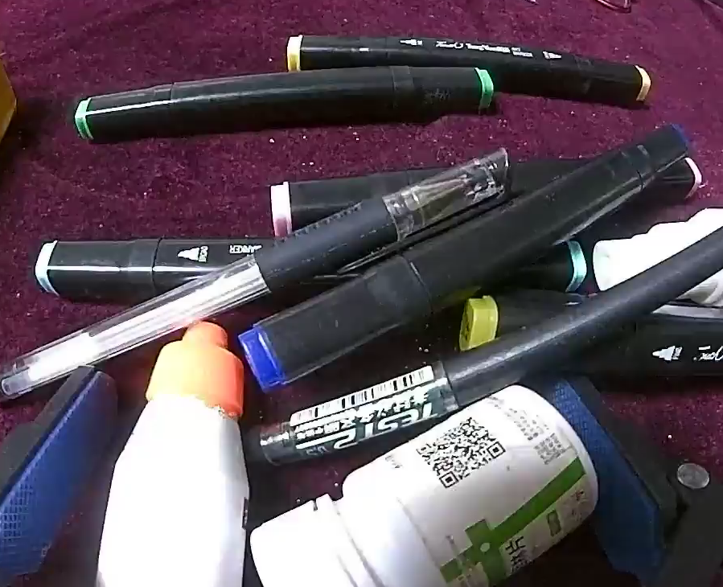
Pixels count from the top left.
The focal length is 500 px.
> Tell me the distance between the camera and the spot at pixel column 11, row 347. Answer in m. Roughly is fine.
That's 0.11 m.
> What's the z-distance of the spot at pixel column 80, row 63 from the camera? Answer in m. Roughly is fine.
0.17 m from the camera.
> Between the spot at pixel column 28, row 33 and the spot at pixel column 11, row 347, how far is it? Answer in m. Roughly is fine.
Approximately 0.18 m.
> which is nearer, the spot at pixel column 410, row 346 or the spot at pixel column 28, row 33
Closer: the spot at pixel column 410, row 346
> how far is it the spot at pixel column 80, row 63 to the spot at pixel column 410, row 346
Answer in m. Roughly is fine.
It's about 0.18 m.
